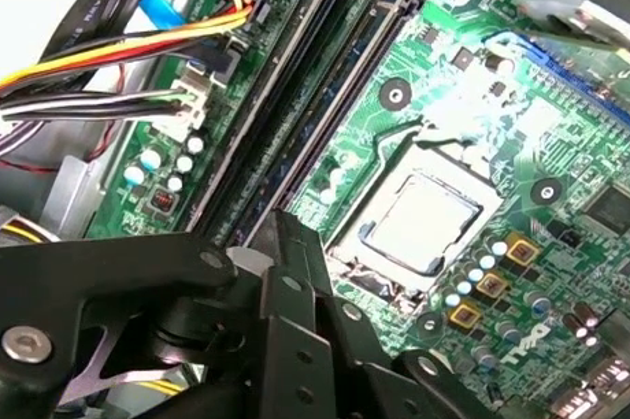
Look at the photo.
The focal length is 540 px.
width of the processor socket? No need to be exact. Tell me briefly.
That'd be about 48 millimetres.
